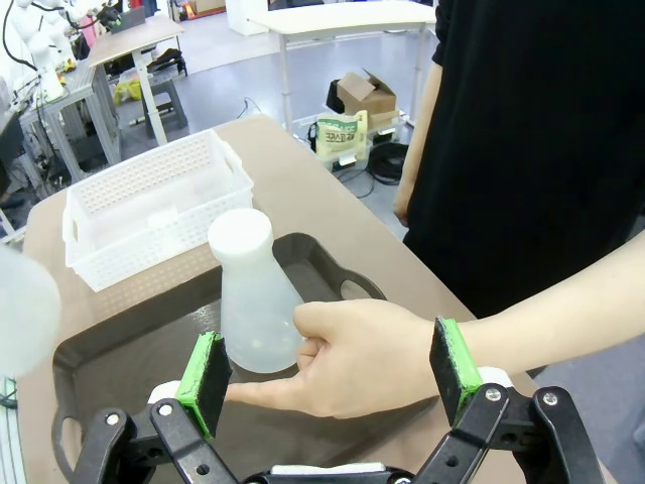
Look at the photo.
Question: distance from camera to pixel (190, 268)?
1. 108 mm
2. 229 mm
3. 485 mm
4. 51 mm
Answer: 3

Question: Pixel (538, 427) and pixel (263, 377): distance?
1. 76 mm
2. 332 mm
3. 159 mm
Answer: 2

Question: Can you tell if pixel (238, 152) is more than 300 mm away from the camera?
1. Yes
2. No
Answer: 1

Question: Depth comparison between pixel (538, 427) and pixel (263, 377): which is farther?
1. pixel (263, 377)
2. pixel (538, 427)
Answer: 1

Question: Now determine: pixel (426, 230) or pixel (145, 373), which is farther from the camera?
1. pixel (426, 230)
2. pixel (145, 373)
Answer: 1

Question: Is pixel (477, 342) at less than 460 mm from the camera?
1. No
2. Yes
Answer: 2

